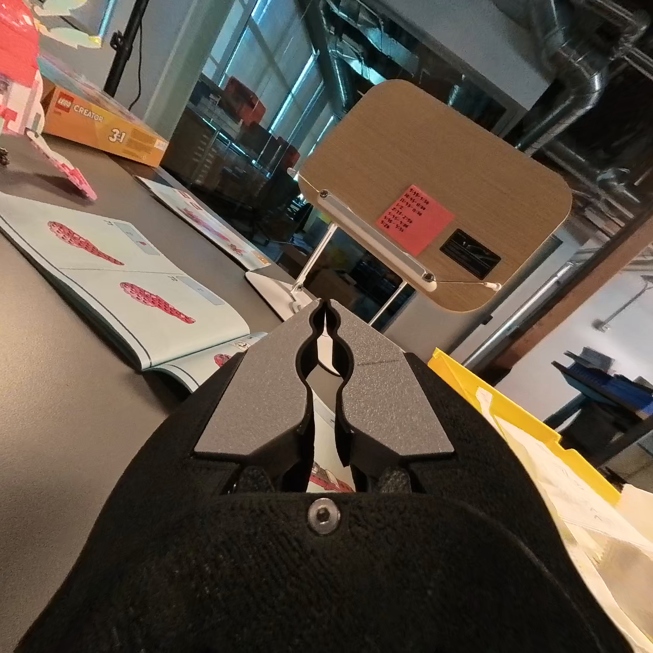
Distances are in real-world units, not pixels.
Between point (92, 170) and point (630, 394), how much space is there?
2484 mm

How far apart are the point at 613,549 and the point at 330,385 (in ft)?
0.830

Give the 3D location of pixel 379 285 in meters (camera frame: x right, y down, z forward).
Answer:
(0.871, -0.665, 4.481)

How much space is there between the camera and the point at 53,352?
0.148 metres

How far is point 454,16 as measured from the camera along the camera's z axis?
2.146 metres

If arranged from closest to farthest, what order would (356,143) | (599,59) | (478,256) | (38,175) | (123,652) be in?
(123,652)
(38,175)
(478,256)
(356,143)
(599,59)

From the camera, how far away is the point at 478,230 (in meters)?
0.372

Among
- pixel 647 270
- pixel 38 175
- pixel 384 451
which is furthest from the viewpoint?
pixel 647 270

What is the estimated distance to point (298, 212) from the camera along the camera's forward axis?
4978 millimetres

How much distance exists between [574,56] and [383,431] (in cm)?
310.6

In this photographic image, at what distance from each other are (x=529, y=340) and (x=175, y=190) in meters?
2.911

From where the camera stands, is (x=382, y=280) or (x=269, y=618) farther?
(x=382, y=280)

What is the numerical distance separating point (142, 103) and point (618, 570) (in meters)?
3.909

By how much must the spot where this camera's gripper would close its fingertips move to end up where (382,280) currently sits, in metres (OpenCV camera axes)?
(0.916, -0.741, 4.302)

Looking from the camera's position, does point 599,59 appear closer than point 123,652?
No

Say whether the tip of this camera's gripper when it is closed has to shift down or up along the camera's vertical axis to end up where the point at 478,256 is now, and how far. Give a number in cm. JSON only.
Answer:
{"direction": "up", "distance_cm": 8.0}

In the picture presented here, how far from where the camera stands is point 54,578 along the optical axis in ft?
0.298

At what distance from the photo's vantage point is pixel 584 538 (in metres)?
0.191

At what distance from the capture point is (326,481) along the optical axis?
20.0 cm

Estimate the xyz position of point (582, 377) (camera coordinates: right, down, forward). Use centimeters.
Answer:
(165.8, 33.1, 177.3)

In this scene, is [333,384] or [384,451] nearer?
[384,451]

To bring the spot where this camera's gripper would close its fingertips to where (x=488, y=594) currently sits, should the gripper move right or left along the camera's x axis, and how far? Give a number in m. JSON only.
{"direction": "right", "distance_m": 0.025}

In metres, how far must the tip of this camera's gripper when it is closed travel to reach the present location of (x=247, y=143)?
4.614

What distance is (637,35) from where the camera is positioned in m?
1.704

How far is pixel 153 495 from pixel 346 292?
2895 millimetres

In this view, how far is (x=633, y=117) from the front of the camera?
2354 mm

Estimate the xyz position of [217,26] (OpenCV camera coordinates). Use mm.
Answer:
(-1089, -2986, 2729)
